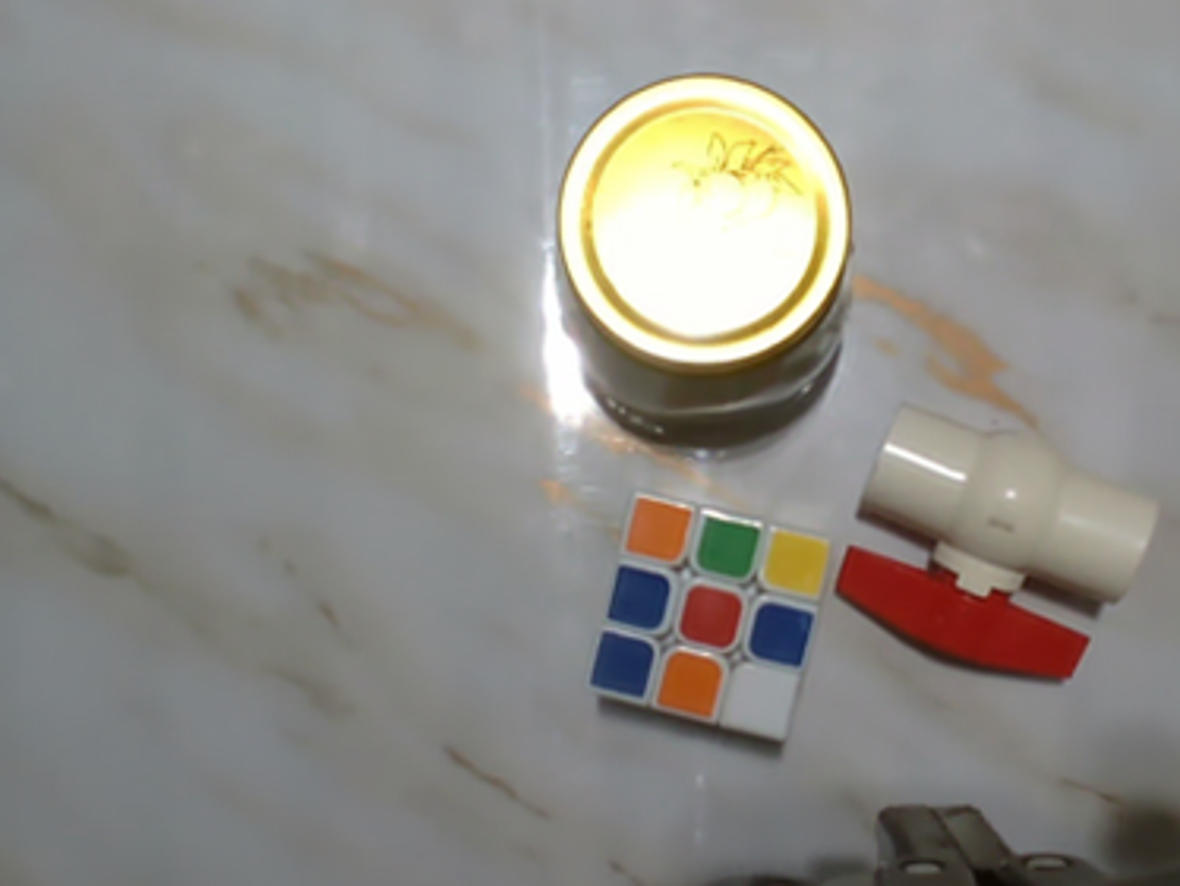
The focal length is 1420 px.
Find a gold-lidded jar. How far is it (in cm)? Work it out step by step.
Location: (708, 247)
Edges: (563, 260), (847, 260)
Span in the image = 847 - 563 = 284 px
Physical span: about 6.8 cm
Distance = focal length * physical span / span in the image = 1420 * 6.8 / 284 = 34.0 cm
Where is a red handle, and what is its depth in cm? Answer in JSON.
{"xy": [960, 619], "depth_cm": 40.8}
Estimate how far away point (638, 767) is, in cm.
42.1
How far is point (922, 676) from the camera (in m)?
0.422
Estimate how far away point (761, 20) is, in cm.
43.2
